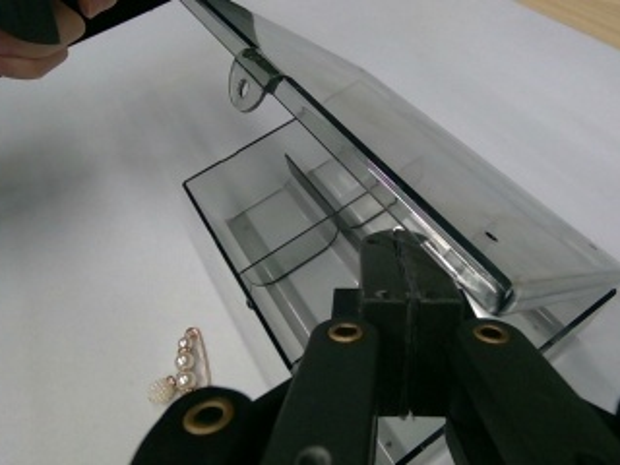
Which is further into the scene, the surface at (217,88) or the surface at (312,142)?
the surface at (217,88)
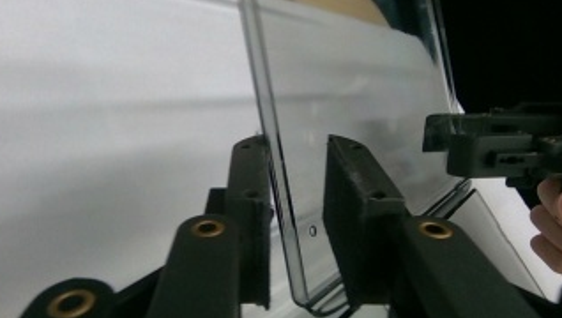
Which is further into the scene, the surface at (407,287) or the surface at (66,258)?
the surface at (66,258)
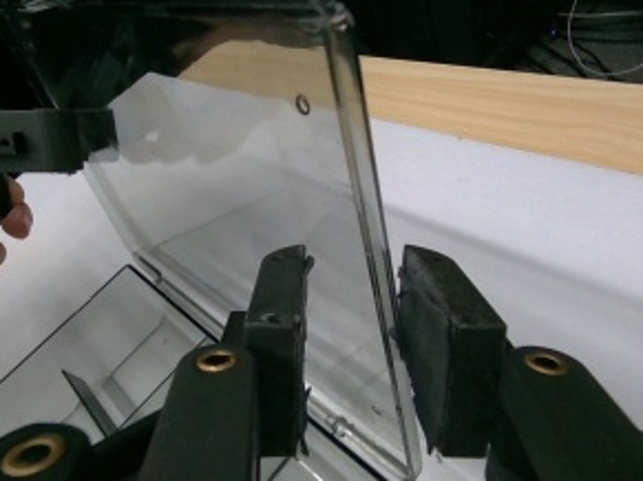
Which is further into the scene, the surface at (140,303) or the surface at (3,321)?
the surface at (3,321)
